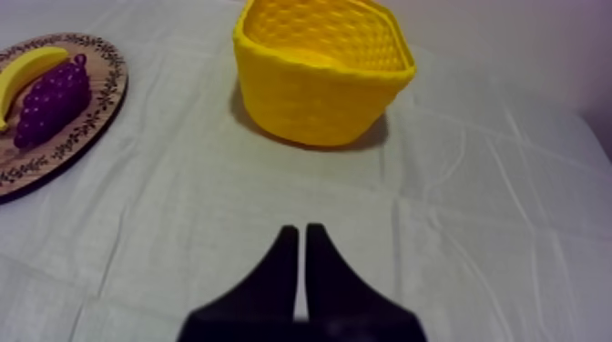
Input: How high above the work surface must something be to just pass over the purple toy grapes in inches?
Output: 2.0 inches.
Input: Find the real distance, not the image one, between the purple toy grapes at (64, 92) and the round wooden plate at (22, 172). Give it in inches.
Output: 3.6 inches.
